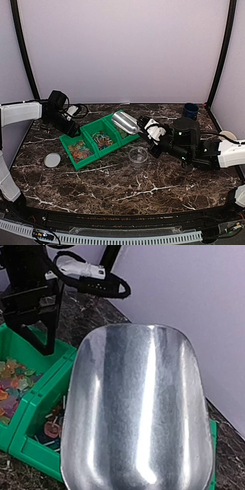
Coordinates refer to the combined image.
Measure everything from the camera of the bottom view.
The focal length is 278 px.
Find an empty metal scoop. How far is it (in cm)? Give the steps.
Pixel: (134, 416)
Edges: (60, 459), (214, 459)
Size in pixels = 214 - 60 = 154 px
Real size ≈ 5.6 cm
Distance = focal length × real size / size in pixels = 278 × 5.6 / 154 = 10.1 cm
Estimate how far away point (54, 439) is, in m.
0.36
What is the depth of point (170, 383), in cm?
11.5
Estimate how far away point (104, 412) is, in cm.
10.8
